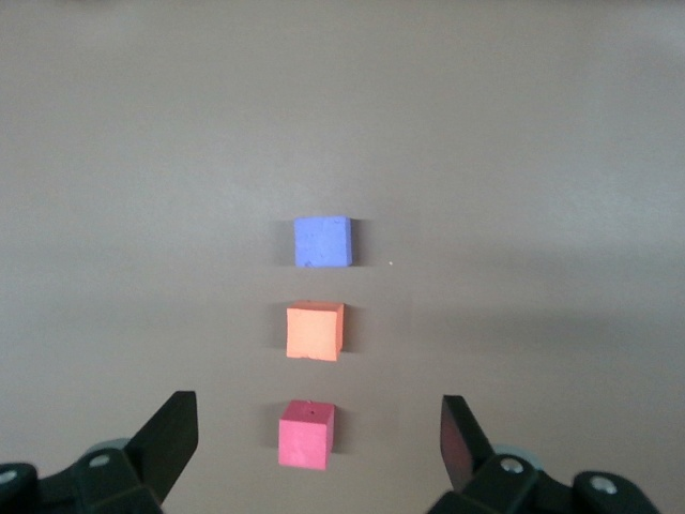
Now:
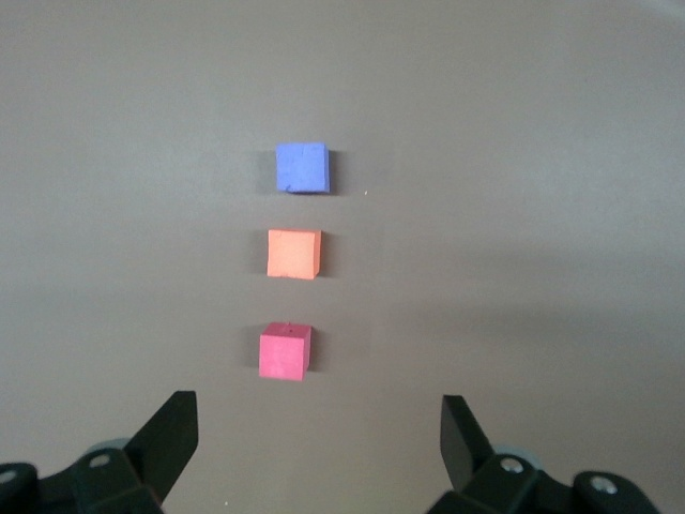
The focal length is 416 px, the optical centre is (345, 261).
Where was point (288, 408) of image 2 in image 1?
[310, 493]
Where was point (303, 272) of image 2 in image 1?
[325, 353]
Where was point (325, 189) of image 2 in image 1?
[347, 264]
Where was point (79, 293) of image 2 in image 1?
[93, 368]
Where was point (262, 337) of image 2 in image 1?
[282, 422]
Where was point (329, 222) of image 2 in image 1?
[352, 294]
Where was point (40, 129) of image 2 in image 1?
[57, 201]
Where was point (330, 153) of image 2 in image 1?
[352, 225]
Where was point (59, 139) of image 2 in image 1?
[75, 211]
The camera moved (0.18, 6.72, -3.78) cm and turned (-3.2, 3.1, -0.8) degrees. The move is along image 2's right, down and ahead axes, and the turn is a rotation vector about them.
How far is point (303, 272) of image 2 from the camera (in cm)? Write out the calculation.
Same point in image 1: (325, 353)
Lens distortion: small
Without the rotation = (325, 353) rotated by (3.2, -3.1, 0.8) degrees = (302, 329)
Shift in y = 329 - 272 = 57 px
Pixels from centre = 329 - 261 = 68 px
Depth = (focal length * move down - pixels from centre * move ahead) / shift = (416 * 6.72 - 68 * (-3.78)) / 57 = (2795.52 - (-257.04)) / 57 = 3052.56 / 57 = 53.6 cm
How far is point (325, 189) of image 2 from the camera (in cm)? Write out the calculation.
Same point in image 1: (347, 264)
Lens distortion: small
Without the rotation = (347, 264) rotated by (3.2, -3.1, 0.8) degrees = (325, 241)
Shift in y = 241 - 189 = 52 px
Pixels from centre = 241 - 261 = -20 px
Depth = (focal length * move down - pixels from centre * move ahead) / shift = (416 * 6.72 - (-20) * (-3.78)) / 52 = (2795.52 - 75.6) / 52 = 2719.92 / 52 = 52.3 cm
